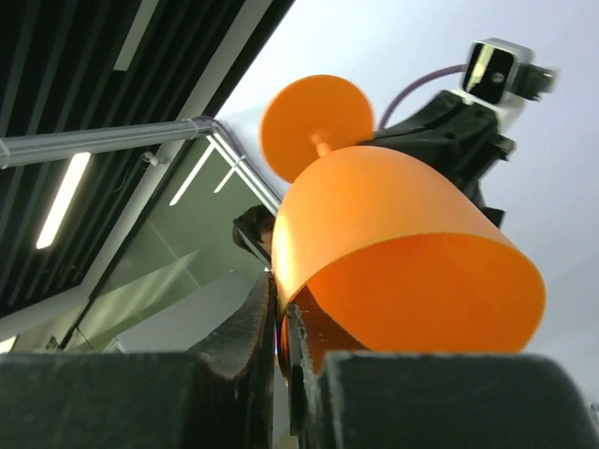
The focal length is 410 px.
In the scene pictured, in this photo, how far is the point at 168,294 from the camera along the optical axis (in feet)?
12.825

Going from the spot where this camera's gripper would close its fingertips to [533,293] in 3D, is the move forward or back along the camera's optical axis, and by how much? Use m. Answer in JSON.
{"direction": "back", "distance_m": 0.024}

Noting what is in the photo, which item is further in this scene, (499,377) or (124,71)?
(124,71)

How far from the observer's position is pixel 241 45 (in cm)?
250.2

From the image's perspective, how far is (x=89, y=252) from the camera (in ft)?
12.835

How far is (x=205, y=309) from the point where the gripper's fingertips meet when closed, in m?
2.953

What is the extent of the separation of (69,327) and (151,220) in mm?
1962

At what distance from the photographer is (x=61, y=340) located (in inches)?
183.10

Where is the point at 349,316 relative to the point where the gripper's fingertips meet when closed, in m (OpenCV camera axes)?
(0.026, 0.017, 0.014)

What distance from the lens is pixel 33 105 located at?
1.962m

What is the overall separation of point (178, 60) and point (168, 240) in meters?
1.814

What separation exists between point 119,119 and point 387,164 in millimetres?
2685

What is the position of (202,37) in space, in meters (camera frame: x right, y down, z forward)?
(-0.575, -1.106, 2.379)

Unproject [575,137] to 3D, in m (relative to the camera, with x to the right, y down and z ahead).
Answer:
(0.419, -0.132, 0.628)

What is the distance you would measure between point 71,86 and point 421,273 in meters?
2.300

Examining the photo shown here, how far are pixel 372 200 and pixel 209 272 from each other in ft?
11.713

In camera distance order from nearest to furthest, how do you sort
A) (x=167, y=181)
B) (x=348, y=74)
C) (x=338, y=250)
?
(x=338, y=250) → (x=348, y=74) → (x=167, y=181)

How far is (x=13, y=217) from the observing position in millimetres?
2758

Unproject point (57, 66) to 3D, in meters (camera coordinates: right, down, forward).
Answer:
(-1.189, -0.775, 1.936)

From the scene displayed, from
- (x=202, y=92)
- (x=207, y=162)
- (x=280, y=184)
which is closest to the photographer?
(x=280, y=184)

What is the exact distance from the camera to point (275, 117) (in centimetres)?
23.8

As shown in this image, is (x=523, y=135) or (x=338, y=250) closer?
(x=338, y=250)

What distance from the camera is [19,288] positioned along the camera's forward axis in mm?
3394

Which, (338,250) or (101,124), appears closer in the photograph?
(338,250)

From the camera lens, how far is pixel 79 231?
3.442 metres

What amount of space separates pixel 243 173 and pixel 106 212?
303.1cm

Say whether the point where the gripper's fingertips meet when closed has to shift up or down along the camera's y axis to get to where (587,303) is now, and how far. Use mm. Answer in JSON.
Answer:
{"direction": "down", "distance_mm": 112}
